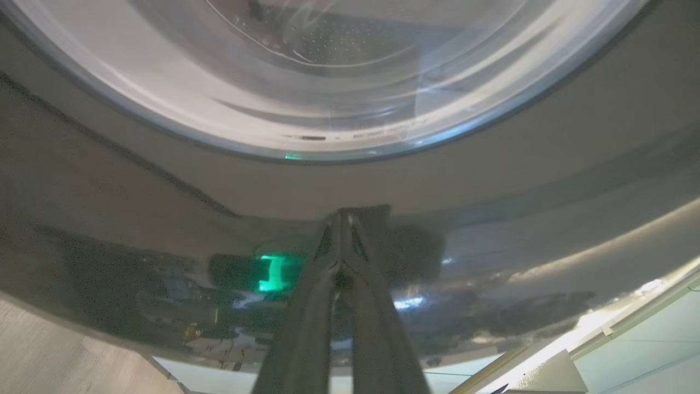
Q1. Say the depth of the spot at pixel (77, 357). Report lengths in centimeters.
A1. 55.5

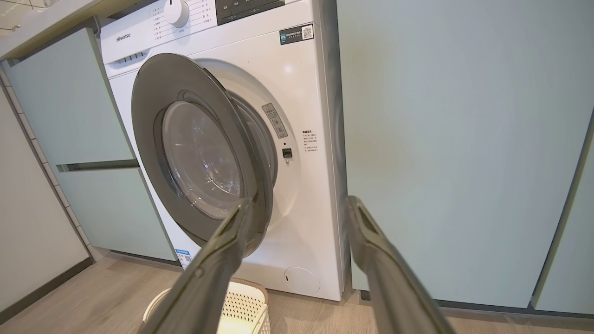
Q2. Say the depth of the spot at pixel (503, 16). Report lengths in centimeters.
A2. 33.8

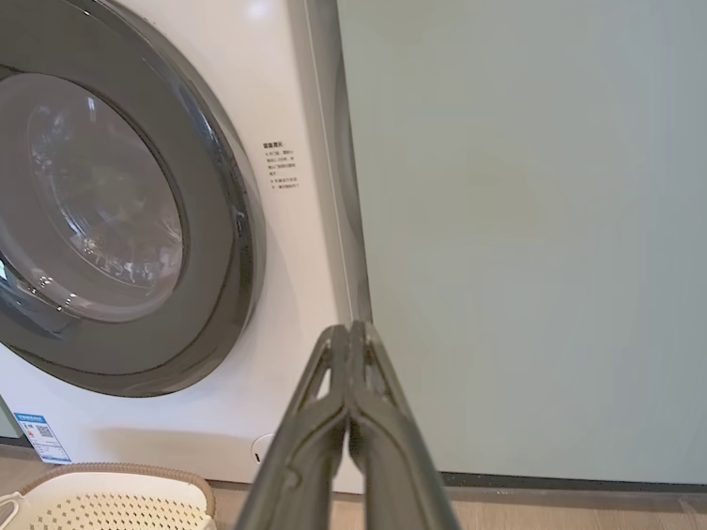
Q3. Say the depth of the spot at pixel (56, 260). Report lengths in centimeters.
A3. 60.5

